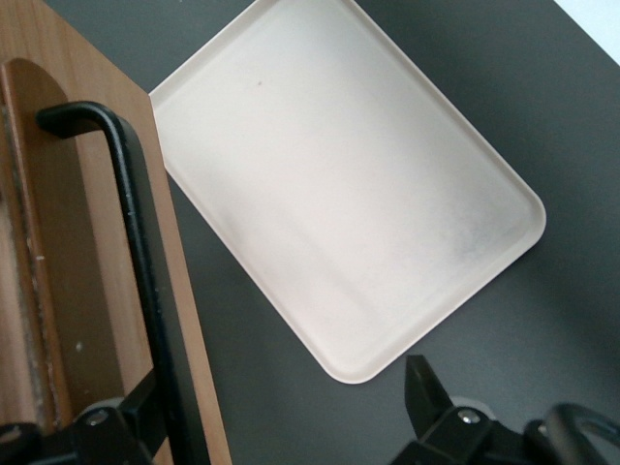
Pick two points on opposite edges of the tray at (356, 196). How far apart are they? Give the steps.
Physical span ≈ 38.1 cm
Edges: (221, 32), (453, 310)
Span in pixels = sqrt((453 - 221)^2 + (310 - 32)^2) = 362 px
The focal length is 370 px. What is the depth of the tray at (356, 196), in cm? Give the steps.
Depth = focal length * physical span / span in pixels = 370 * 38.1 / 362 = 38.9 cm
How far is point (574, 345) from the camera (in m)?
0.36
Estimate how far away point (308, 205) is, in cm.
38.9
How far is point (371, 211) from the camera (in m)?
0.38
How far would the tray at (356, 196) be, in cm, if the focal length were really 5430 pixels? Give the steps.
Depth = focal length * physical span / span in pixels = 5430 * 38.1 / 362 = 571.5 cm
